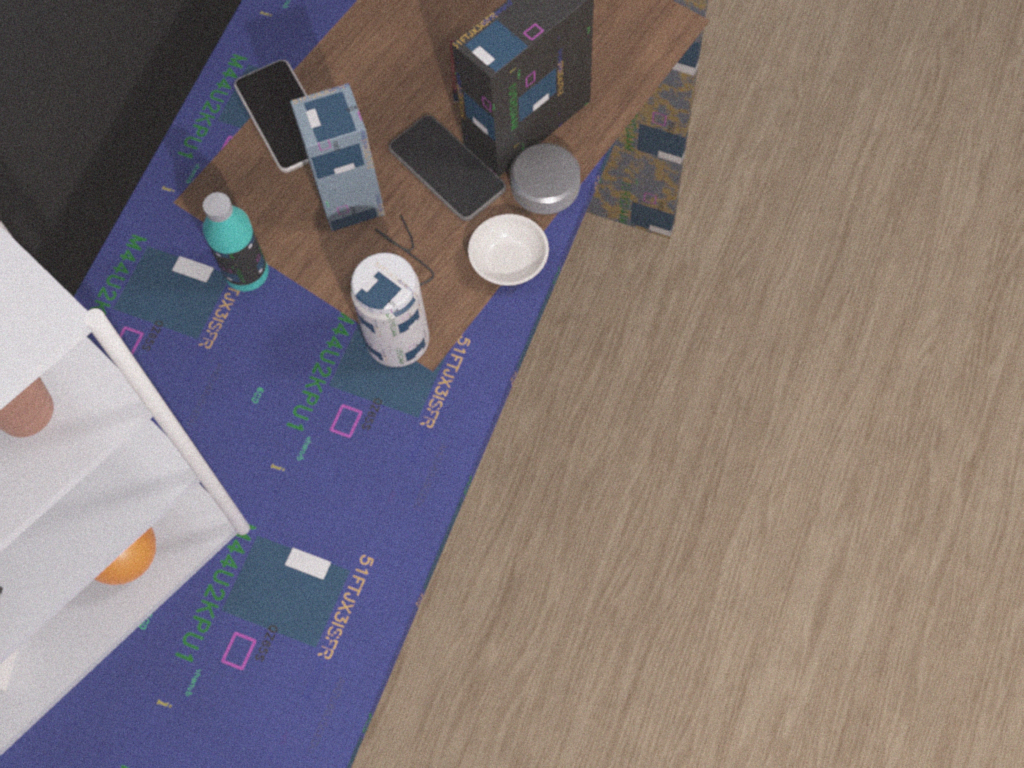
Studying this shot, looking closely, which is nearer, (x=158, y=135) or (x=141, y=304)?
(x=141, y=304)

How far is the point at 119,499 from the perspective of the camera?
1.38m

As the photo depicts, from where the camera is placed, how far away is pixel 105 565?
1358mm

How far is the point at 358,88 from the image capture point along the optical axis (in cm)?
178.5

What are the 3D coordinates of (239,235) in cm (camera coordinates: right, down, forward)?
(-30.8, -16.8, 157.1)

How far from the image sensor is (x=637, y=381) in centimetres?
262.1

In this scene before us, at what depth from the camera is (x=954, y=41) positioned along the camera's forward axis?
2900 mm

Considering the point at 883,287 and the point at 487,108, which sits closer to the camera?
the point at 487,108

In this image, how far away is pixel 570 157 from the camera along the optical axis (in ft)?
5.55

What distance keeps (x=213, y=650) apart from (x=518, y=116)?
704 millimetres

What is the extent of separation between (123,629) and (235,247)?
1.444 feet

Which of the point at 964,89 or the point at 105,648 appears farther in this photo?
the point at 964,89

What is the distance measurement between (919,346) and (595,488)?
2.223 ft

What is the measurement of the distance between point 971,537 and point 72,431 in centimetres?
176.3

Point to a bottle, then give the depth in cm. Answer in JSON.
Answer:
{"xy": [234, 243], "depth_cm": 157.2}

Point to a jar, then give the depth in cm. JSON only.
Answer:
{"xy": [390, 309], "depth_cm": 149.3}

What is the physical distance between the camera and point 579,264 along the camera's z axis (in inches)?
107.20

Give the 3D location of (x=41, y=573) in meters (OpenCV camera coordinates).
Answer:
(-0.456, 0.184, 1.349)

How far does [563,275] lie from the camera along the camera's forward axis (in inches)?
106.87
